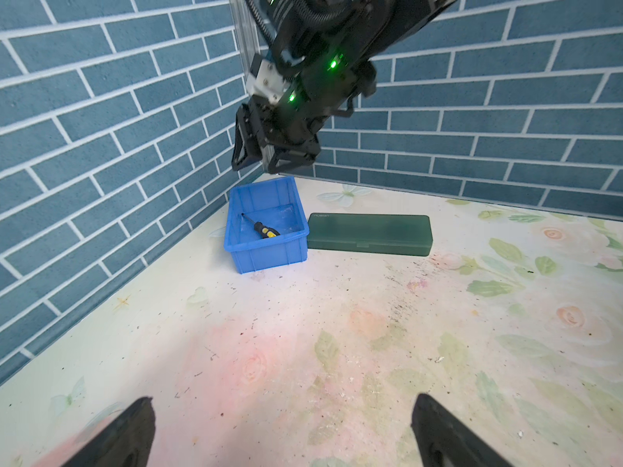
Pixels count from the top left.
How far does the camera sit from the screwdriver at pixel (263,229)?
48.3 cm
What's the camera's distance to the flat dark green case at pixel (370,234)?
43.9 cm
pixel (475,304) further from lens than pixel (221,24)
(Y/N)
N
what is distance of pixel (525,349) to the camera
30.5 cm
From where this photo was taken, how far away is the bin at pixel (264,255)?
40.3 cm
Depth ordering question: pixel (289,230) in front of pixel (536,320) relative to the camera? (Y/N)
N
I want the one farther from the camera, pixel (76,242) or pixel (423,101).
Pixel (423,101)
